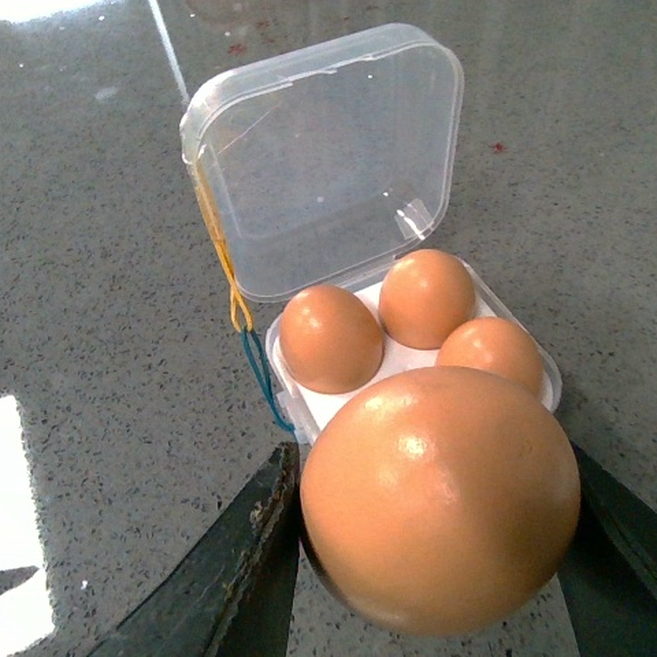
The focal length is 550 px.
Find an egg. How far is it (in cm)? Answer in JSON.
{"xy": [440, 479], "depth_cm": 7.3}
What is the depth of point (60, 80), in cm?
47.9
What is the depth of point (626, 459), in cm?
22.9
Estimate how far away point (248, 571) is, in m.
0.067
